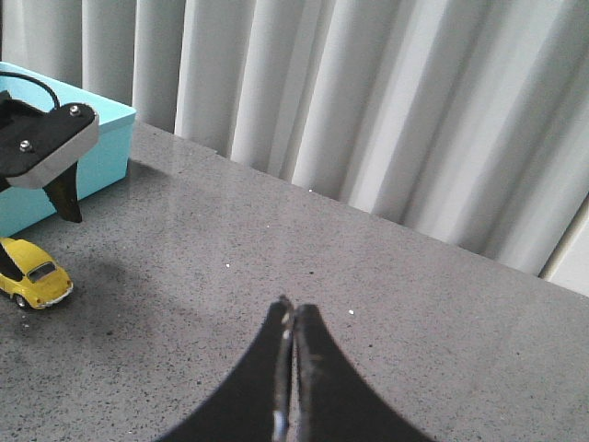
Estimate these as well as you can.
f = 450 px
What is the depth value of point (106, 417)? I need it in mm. 350 millimeters
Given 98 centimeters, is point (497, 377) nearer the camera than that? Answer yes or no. yes
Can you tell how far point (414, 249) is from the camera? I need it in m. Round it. 0.67 meters
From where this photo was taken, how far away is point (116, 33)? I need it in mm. 801 millimeters
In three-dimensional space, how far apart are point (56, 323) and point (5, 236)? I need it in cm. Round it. 14 centimeters
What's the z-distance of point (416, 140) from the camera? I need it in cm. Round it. 68 centimeters
